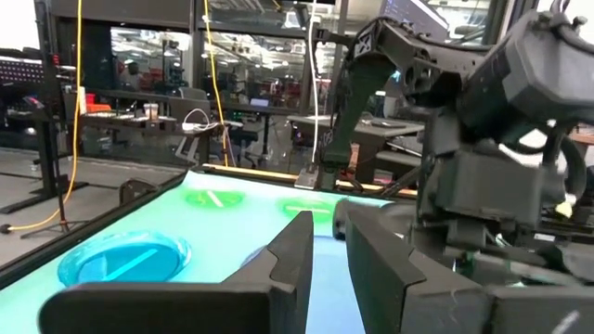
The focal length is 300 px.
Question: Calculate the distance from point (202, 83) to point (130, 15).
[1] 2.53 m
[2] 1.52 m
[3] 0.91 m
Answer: [3]

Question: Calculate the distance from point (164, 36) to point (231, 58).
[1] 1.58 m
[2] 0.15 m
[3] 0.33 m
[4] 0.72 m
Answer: [4]

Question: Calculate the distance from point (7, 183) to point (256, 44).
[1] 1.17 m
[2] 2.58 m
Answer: [2]

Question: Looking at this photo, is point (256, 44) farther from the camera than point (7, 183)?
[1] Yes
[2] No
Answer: [1]

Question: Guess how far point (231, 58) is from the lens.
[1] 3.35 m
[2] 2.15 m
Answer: [1]

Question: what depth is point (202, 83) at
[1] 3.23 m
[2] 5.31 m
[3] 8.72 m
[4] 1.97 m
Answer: [1]

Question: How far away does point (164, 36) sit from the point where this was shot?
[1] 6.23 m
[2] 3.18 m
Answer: [2]

